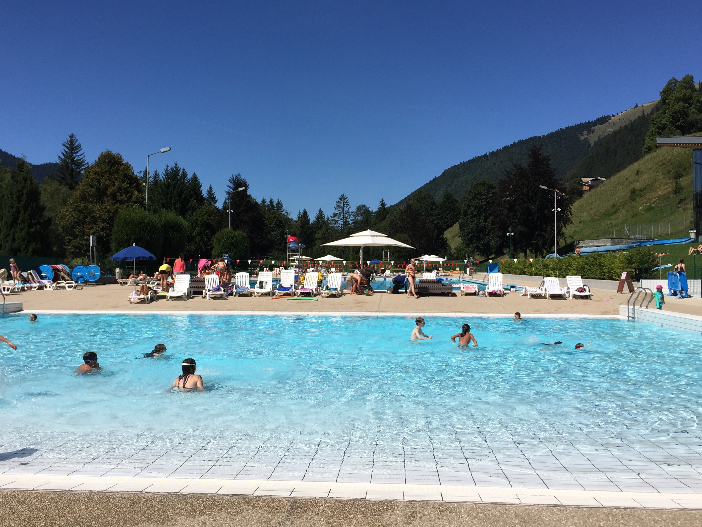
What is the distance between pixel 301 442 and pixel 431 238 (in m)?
63.6

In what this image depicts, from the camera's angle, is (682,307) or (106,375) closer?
(106,375)

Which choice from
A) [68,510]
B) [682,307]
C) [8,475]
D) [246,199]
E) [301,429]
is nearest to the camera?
[68,510]

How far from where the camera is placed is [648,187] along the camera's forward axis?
72506 millimetres

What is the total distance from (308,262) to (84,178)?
77.1ft

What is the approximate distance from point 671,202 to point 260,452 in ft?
241

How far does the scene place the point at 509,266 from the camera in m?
35.2

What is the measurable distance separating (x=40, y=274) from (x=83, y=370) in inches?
714

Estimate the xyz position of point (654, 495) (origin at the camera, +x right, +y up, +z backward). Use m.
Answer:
(1.88, -1.44, -3.25)

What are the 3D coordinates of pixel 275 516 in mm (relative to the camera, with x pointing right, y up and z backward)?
(-427, -1420, -2898)

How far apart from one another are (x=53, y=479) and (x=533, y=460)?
154 inches

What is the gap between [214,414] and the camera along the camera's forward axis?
6.59 m

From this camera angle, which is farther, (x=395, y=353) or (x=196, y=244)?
(x=196, y=244)

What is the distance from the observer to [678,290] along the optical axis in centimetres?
1622

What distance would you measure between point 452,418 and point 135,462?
369cm

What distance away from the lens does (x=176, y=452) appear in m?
4.87

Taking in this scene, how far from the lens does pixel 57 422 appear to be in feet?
20.5

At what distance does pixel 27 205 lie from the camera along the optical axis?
116 feet

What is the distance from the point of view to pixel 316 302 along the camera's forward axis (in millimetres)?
16326

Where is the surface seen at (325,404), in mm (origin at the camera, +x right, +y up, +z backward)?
(-359, -1947, -7092)

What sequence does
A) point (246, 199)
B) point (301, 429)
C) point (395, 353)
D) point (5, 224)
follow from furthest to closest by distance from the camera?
1. point (246, 199)
2. point (5, 224)
3. point (395, 353)
4. point (301, 429)

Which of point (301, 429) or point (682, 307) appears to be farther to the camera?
point (682, 307)

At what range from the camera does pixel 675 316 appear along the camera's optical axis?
1184cm
